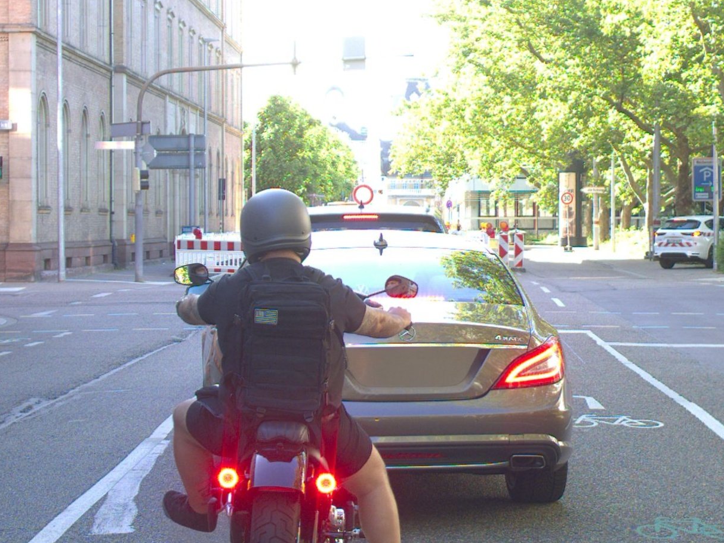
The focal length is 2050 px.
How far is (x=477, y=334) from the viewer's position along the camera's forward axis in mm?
9711

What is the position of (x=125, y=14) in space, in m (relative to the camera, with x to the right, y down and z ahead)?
(-6.93, -7.49, 60.12)

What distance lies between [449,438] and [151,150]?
180 feet

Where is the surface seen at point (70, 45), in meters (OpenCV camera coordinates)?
(-7.26, -5.62, 51.24)

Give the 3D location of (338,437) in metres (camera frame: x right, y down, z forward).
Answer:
(-0.08, 0.58, 7.19)

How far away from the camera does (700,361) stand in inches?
858

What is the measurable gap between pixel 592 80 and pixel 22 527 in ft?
210

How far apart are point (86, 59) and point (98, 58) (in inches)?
57.4

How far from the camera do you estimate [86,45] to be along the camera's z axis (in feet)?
173

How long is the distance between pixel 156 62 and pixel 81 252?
16.4 metres

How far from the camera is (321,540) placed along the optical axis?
22.8ft

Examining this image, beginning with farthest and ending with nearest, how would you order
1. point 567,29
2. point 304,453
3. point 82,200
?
1. point 567,29
2. point 82,200
3. point 304,453

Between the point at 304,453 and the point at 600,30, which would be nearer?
the point at 304,453

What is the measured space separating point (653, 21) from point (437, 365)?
51214 mm

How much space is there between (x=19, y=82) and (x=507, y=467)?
4034cm

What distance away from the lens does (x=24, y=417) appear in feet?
53.4

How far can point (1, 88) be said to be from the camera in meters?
48.7

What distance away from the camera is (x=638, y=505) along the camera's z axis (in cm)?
1085

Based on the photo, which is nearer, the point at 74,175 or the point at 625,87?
the point at 74,175

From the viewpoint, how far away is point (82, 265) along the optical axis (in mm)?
49069

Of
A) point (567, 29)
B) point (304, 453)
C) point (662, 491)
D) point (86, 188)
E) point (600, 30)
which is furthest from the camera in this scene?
point (567, 29)

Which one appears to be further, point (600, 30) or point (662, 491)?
point (600, 30)

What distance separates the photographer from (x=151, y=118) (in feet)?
208
